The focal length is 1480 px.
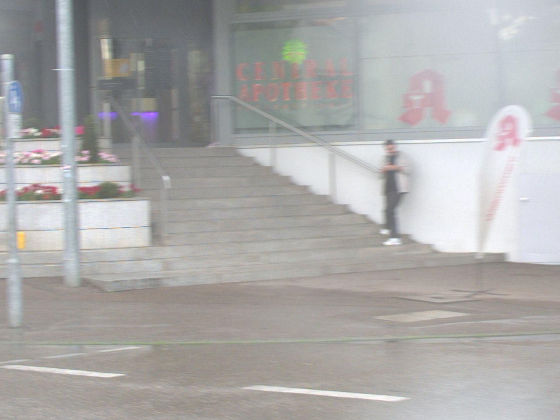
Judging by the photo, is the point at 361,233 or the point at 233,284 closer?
the point at 233,284

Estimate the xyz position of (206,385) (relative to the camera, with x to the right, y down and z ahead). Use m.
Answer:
(-0.62, 1.48, 12.59)

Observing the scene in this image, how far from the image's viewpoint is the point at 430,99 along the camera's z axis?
2491 centimetres

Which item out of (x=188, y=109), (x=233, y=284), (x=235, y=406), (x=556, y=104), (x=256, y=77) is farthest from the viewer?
(x=188, y=109)

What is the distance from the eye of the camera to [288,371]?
13636mm

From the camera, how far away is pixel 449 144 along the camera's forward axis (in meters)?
24.7

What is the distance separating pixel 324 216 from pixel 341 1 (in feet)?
16.6

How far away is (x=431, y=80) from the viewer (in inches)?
982

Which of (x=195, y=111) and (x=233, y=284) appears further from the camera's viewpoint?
(x=195, y=111)

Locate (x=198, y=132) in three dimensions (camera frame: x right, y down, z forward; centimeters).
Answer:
(-160, -149, 2894)

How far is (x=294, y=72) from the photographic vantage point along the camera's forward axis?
1023 inches

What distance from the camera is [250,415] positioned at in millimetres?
10798

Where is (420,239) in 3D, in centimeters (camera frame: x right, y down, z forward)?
(236, 49, 2477)

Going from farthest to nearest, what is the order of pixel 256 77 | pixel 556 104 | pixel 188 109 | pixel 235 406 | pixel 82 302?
pixel 188 109, pixel 256 77, pixel 556 104, pixel 82 302, pixel 235 406

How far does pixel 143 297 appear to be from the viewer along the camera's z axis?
67.2 ft

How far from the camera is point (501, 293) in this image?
2090 cm

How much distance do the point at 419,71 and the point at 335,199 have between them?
2.58 metres

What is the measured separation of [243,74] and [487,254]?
5411 millimetres

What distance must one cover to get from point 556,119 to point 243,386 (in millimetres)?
12936

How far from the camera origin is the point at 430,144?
24.8 m

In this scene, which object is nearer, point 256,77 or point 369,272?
point 369,272

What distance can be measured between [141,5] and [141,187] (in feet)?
20.5

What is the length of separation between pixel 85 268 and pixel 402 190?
5.96m
